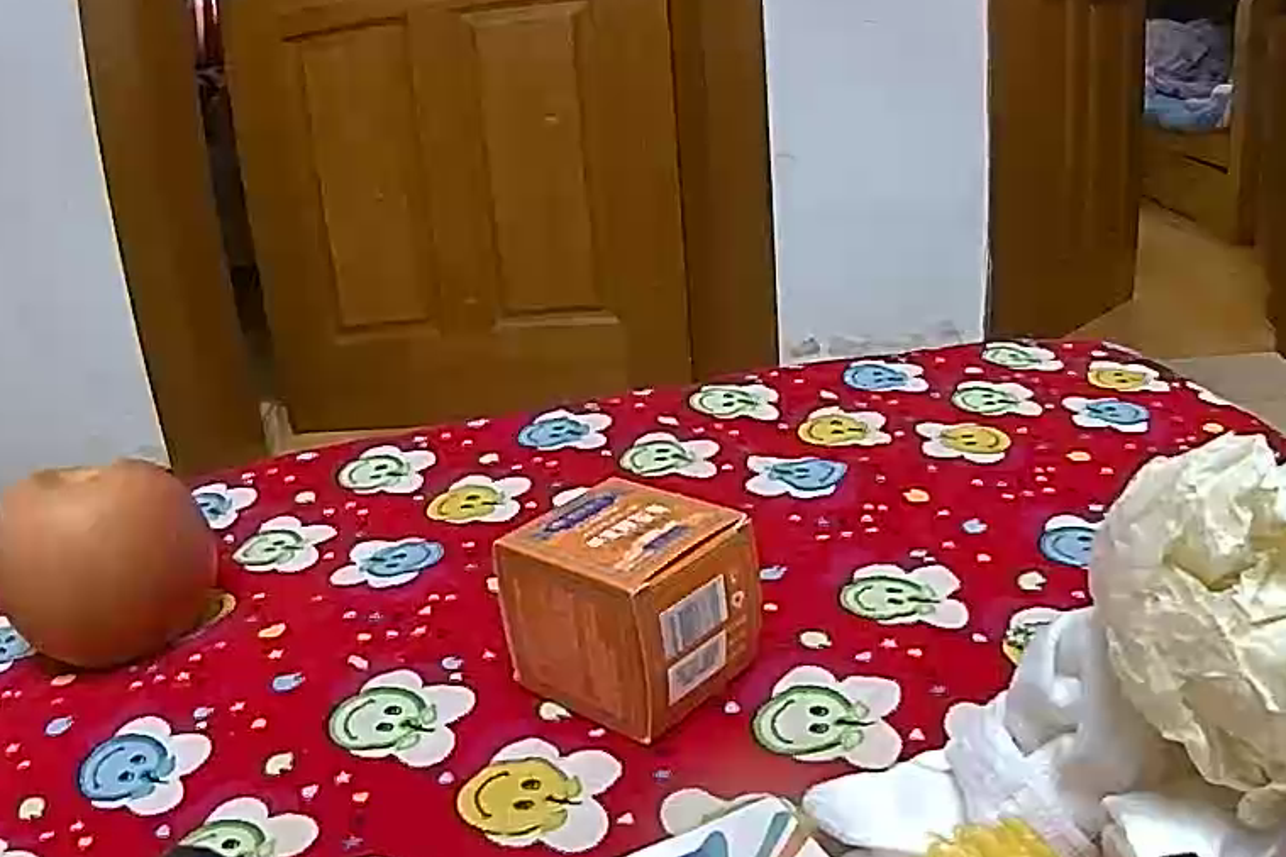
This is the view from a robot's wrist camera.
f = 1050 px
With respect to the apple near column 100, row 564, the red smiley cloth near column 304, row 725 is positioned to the right in the frame.
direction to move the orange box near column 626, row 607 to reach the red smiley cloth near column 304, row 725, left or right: left
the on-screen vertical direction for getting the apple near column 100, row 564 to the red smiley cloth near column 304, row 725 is down
